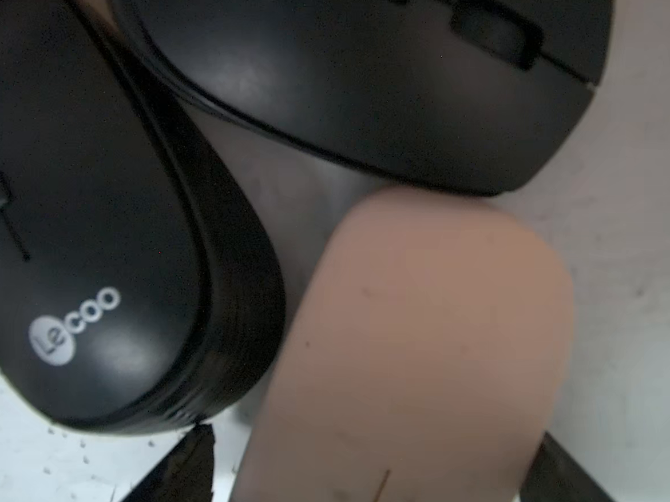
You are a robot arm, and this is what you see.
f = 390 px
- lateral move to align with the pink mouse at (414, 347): 0.009m right
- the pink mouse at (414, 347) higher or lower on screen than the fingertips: higher
